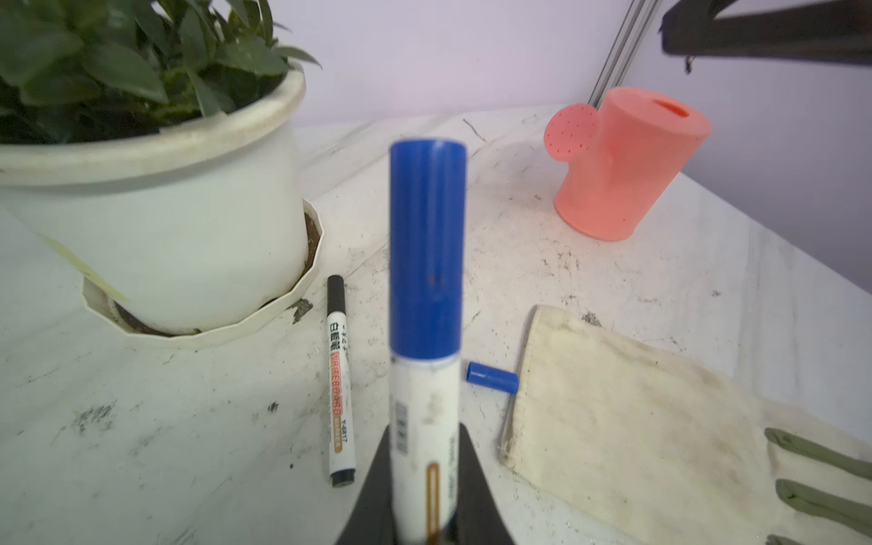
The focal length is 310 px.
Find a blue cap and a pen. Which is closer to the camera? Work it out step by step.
Blue cap: pixel (428, 163), depth ≈ 4.7 cm
Pen: pixel (340, 438), depth ≈ 17.8 cm
Comparison: 4.7 < 17.8
Answer: blue cap
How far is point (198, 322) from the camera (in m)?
0.201
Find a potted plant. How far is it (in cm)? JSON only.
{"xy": [150, 95], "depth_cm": 9.6}
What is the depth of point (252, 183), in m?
0.160
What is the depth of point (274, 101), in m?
0.146
